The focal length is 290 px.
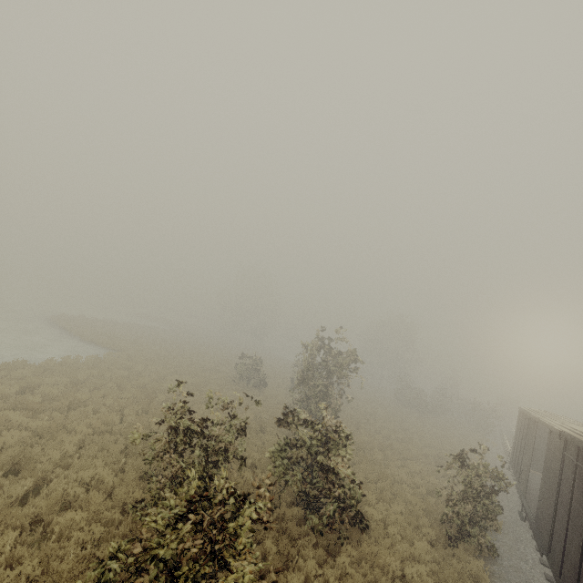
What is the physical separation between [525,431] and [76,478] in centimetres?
2035

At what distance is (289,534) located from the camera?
910cm

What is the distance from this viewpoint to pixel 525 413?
1647 centimetres

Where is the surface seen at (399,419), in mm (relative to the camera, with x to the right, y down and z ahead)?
(11046, 13096, 29828)

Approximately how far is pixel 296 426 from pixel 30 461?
317 inches

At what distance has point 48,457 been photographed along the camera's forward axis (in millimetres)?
8867

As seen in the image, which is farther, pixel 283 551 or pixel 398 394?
pixel 398 394

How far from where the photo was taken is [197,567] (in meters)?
4.38

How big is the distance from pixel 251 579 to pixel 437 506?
40.6 feet

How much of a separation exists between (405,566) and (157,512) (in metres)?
8.01

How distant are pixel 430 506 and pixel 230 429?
10378 mm

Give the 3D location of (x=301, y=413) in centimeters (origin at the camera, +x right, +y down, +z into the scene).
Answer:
(34, 434, 1040)

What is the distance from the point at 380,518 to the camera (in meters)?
10.6

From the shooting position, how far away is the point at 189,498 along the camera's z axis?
5.09 m

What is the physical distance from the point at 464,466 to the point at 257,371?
16.8 m

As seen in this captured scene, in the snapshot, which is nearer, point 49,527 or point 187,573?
point 187,573

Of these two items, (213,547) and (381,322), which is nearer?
(213,547)

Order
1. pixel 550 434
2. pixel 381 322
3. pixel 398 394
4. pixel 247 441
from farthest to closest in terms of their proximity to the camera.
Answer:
1. pixel 381 322
2. pixel 398 394
3. pixel 247 441
4. pixel 550 434

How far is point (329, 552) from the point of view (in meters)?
8.88

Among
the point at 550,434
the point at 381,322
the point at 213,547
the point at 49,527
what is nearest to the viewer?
the point at 213,547

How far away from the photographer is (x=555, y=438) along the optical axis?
986cm
